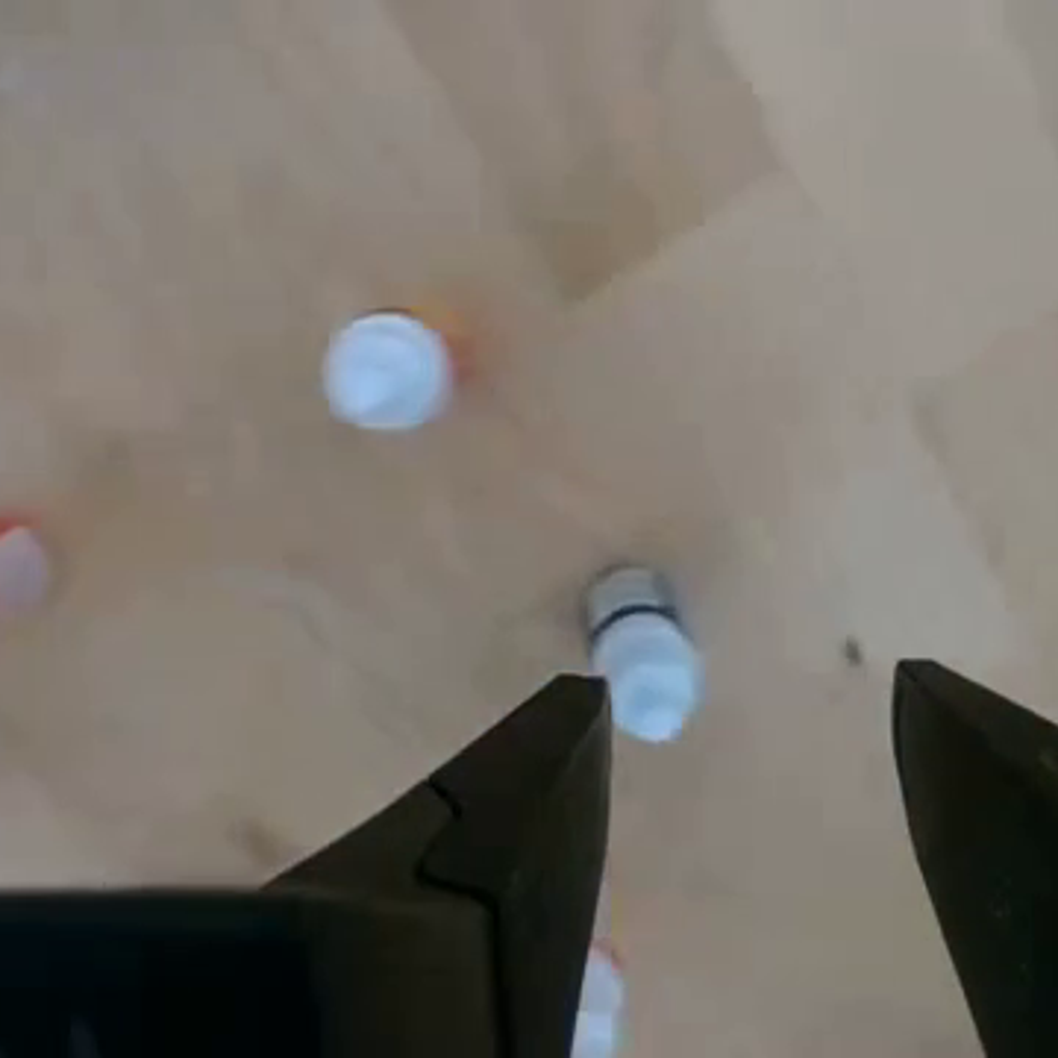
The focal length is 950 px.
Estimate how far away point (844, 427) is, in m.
0.199
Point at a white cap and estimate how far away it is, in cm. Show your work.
Pixel: (386, 357)
Edge pixels: (324, 371), (451, 371)
Size in pixels = 451 − 324 = 127 px
True size ≈ 1.8 cm
Distance = focal length × true size / size in pixels = 950 × 1.8 / 127 = 13.5 cm
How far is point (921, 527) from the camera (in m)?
0.207
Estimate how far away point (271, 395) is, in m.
0.175
